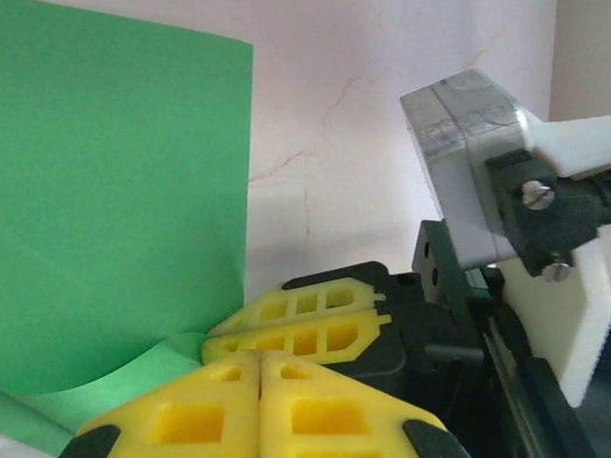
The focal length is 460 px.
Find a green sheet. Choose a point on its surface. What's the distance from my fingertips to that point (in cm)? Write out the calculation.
Where the fingertips would meet: at (261, 374), depth ≈ 9.4 cm
Green sheet: at (88, 132), depth ≈ 12.9 cm
Ahead = object depth - fingertip depth = 12.9 - 9.4 = 3.5 cm
Right of the fingertips ≈ -4.8 cm
Down from the fingertips ≈ -5.5 cm
Distance = √(ahead² + right² + down²) = √(3.5² + (-4.8)² + (-5.5)²) = 8.1 cm
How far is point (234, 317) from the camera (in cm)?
16.6
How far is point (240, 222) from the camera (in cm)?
17.5
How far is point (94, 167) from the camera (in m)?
0.13
